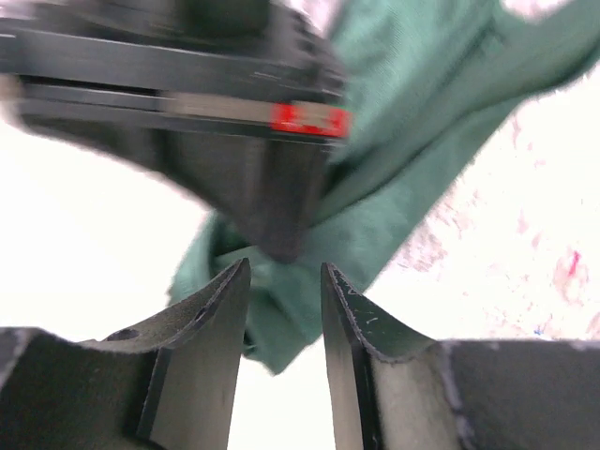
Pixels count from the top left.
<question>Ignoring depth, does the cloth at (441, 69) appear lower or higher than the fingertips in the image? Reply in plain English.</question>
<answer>The cloth at (441, 69) is higher in the image.</answer>
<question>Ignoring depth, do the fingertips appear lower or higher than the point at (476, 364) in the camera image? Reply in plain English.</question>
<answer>In the camera image, the fingertips appear higher than the point at (476, 364).</answer>
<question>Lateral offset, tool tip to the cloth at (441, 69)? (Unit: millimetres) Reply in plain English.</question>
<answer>It comes to 88 millimetres right.</answer>
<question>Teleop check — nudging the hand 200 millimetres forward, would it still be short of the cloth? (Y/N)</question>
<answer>N</answer>
